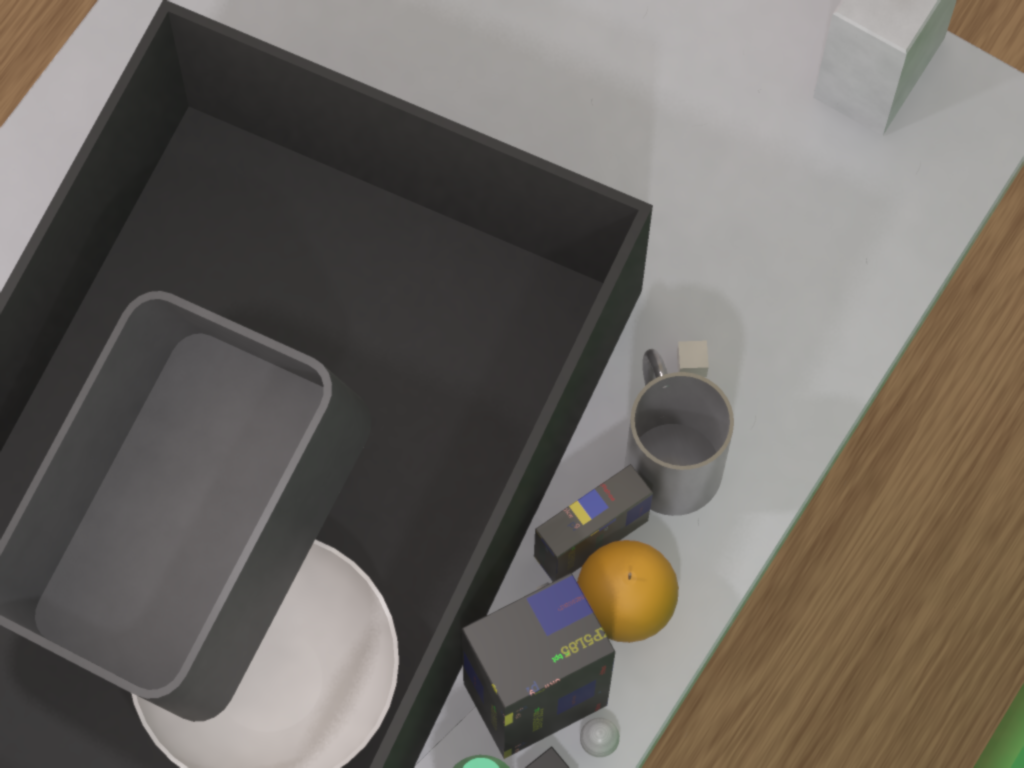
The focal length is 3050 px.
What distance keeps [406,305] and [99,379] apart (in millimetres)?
284

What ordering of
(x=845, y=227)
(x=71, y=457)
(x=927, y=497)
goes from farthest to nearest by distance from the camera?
1. (x=927, y=497)
2. (x=845, y=227)
3. (x=71, y=457)

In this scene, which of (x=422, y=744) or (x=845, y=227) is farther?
(x=845, y=227)

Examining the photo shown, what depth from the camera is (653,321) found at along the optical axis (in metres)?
2.377

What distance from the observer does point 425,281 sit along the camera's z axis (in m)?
2.384

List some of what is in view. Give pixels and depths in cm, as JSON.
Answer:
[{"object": "bin", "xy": [178, 504], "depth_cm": 223.8}, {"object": "ball", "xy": [599, 737], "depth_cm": 223.4}]

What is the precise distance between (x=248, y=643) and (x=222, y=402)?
19.1 centimetres

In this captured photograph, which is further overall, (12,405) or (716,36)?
(716,36)

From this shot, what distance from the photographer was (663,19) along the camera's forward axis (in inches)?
97.09

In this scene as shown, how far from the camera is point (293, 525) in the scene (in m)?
2.161

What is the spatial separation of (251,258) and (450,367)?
181 mm

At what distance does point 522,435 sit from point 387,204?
220 millimetres

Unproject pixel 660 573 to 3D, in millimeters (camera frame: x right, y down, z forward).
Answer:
(109, 139, 2239)

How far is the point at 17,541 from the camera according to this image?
218.9 centimetres

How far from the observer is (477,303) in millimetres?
2378

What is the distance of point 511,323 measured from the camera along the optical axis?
7.783ft

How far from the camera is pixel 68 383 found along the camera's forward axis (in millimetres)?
2353

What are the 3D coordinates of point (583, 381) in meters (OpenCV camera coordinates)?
(0.053, -0.002, 2.265)
